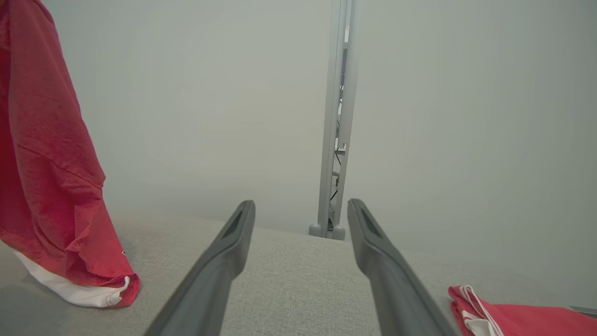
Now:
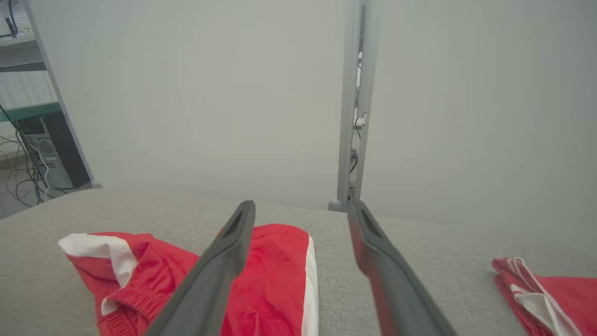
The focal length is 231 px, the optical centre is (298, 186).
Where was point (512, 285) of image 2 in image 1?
[463, 311]
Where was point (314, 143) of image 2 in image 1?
[297, 169]
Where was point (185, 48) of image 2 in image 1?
[179, 74]
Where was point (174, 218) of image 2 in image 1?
[153, 237]
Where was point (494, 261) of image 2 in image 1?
[450, 288]
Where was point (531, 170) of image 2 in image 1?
[496, 202]
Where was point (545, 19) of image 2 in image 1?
[505, 69]
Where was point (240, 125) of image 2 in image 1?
[227, 148]
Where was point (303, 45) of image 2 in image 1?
[290, 80]
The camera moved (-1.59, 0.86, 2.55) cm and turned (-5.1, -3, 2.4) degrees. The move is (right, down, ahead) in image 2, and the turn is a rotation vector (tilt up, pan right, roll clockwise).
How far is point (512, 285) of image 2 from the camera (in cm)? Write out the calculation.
In image 1: (463, 311)
Lens distortion: too large to triangulate
Depth: about 22.7 cm
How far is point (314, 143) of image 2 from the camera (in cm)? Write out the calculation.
In image 1: (297, 169)
Lens distortion: small
With the camera's turn undone = (297, 169) rotated by (5.1, 3, -2.4) degrees = (308, 148)
Parallax in x = 308 - 314 = -6 px, too small to triangulate
Depth: about 65.7 cm
